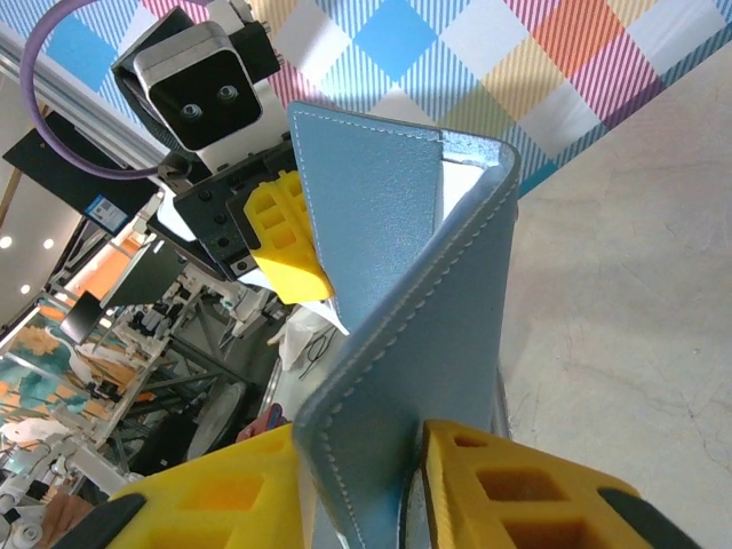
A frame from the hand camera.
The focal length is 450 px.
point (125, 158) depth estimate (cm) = 78.3
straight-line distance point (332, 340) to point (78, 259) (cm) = 341.5
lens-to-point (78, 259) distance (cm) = 353.6
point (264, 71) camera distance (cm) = 20.9
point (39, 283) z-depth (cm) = 355.8
